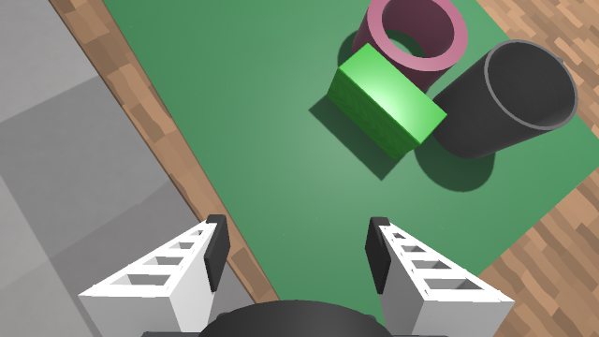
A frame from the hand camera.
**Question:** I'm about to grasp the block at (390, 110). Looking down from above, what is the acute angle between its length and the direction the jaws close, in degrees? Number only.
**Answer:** 44

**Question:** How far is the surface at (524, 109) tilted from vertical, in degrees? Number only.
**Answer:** 0

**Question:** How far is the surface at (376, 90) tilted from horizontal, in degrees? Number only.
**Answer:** 0

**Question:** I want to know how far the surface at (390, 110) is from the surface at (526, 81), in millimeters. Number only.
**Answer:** 149

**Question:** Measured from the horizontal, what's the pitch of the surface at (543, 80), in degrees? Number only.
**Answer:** 90

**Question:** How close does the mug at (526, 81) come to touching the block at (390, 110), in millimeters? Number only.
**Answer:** 17

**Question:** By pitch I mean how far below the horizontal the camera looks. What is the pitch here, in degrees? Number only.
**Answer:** 73

